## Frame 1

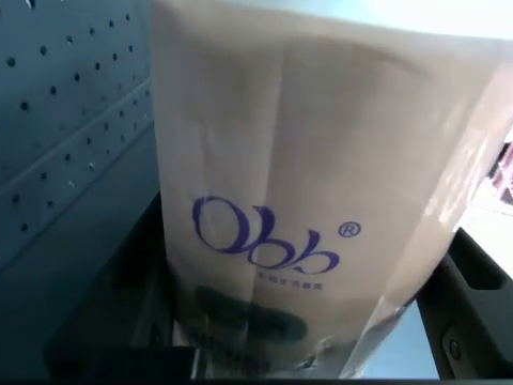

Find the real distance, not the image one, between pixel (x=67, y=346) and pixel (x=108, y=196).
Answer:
Around 23.4 centimeters.
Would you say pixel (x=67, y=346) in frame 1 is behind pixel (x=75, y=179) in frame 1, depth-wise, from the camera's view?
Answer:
No.
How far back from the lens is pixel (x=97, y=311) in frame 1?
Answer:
Around 7.4 centimeters.
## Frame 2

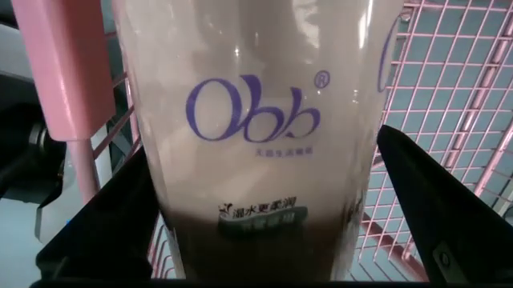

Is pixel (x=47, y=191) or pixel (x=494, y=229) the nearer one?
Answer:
Pixel (x=494, y=229).
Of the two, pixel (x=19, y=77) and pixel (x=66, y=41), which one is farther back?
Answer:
Pixel (x=19, y=77).
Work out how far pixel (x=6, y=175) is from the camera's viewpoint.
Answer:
Around 57.2 centimeters.
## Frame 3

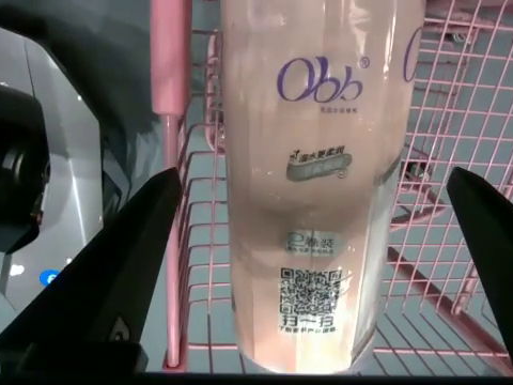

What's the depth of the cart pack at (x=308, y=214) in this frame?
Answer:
Around 13.6 centimeters.
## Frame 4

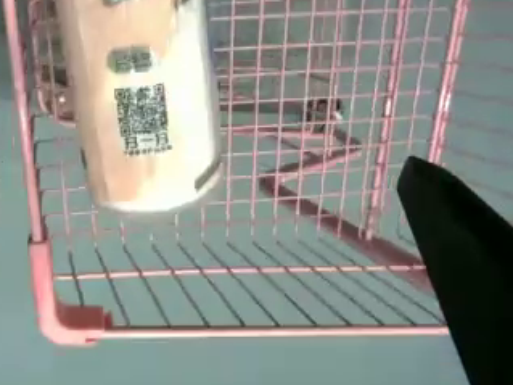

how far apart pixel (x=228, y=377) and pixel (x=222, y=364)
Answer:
Around 5.4 centimeters.
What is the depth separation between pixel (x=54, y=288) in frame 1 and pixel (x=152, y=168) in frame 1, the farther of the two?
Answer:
Around 11.5 centimeters.
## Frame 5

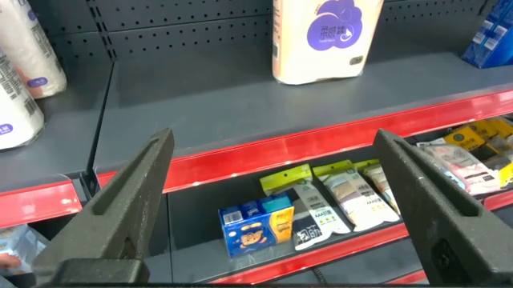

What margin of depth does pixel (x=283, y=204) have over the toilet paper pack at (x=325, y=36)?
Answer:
Around 20.3 centimeters.
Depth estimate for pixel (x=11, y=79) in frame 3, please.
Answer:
Around 59.3 centimeters.
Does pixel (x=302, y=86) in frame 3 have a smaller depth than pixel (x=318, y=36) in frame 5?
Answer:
Yes.
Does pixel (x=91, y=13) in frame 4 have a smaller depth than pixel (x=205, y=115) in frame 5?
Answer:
Yes.
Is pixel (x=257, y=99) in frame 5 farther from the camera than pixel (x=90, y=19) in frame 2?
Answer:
Yes.
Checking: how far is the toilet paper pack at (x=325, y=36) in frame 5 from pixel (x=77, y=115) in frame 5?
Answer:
Around 38.3 centimeters.
